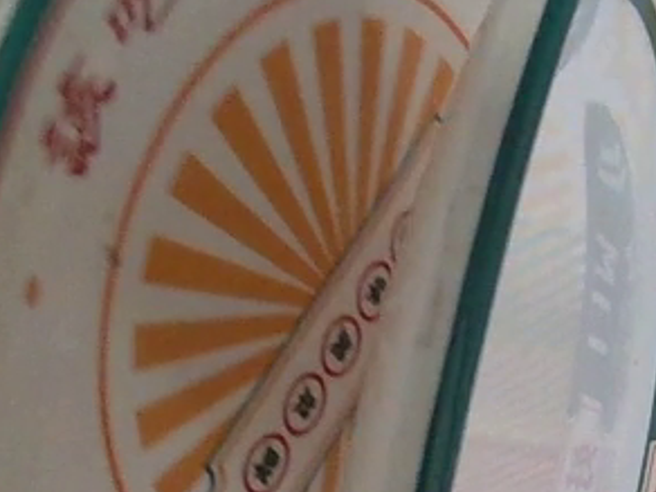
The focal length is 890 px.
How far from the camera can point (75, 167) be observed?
0.403 feet

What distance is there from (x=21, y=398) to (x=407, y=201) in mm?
93

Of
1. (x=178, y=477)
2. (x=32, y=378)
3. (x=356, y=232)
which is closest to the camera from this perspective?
(x=32, y=378)

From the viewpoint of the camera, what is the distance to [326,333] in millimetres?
174

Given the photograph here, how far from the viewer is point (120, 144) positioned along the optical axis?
0.419 ft

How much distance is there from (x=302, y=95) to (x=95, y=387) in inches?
2.41

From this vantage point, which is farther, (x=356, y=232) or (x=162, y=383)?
(x=356, y=232)

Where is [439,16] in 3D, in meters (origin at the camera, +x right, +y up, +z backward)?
(0.022, 0.046, -0.184)

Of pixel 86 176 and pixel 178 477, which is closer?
pixel 86 176

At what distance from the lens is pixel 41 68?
0.381 feet

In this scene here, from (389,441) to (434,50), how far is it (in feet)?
0.45

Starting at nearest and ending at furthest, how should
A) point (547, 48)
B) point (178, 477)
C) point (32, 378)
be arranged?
1. point (547, 48)
2. point (32, 378)
3. point (178, 477)

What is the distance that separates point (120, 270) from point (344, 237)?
0.05 meters

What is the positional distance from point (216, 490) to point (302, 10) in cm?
8.4

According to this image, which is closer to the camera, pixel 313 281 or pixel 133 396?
pixel 133 396

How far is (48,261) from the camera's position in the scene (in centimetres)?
12.1

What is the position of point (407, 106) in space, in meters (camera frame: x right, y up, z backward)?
(0.016, 0.027, -0.181)

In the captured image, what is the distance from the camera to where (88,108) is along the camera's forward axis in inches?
4.82

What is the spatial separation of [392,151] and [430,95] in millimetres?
16

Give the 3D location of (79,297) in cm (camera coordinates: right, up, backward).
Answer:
(-3.6, -0.7, -12.6)

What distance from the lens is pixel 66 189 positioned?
4.79 inches

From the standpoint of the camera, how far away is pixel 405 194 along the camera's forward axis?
0.605ft

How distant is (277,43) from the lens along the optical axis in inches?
5.85
